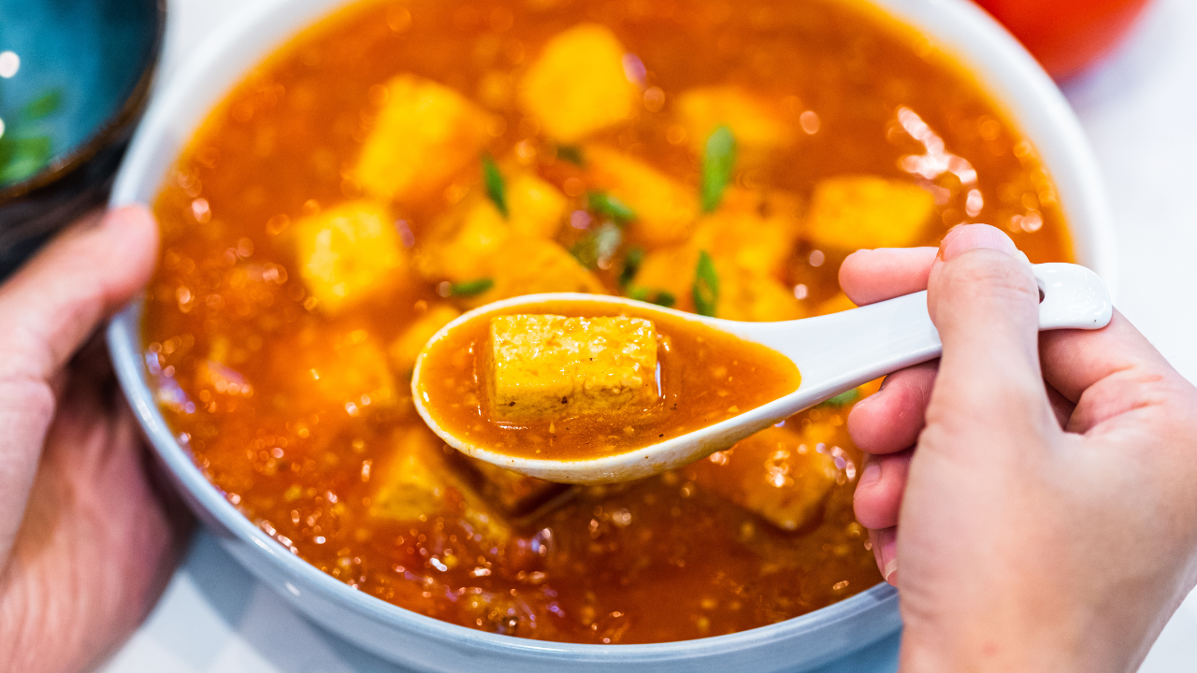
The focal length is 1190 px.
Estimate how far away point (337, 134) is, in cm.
29.7
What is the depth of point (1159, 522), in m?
0.192
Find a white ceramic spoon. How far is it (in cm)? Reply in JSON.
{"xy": [804, 345], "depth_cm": 22.8}
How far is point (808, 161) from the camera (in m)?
0.295
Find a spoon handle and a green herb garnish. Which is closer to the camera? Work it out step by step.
Spoon handle: pixel (910, 332), depth: about 22.0 cm
Green herb garnish: pixel (717, 166), depth: about 28.5 cm
Compare the depths: 22.0 < 28.5
Closer: spoon handle
